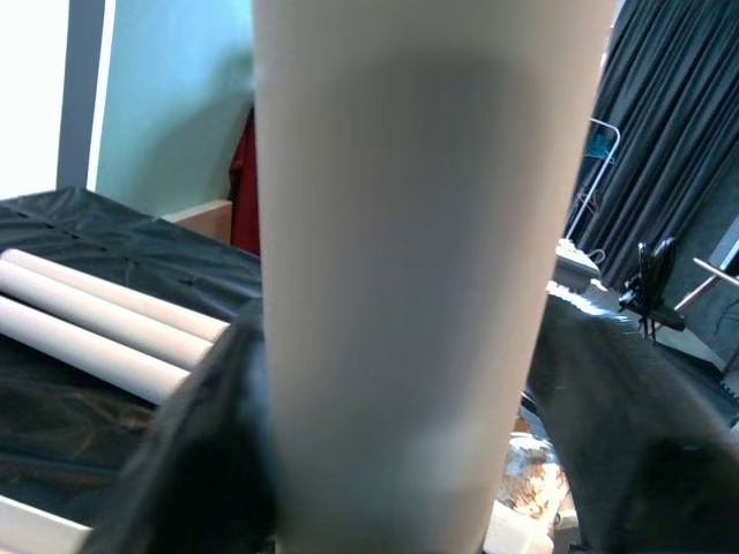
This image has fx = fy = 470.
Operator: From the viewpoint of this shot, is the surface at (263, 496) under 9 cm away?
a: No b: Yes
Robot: b: Yes
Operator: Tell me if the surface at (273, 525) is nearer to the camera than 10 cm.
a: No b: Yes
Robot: b: Yes
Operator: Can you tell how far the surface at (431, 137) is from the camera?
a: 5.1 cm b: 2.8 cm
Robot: a: 5.1 cm
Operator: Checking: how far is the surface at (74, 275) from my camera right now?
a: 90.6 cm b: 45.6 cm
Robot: b: 45.6 cm
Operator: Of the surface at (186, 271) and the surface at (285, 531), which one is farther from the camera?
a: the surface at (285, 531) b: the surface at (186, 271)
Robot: b: the surface at (186, 271)
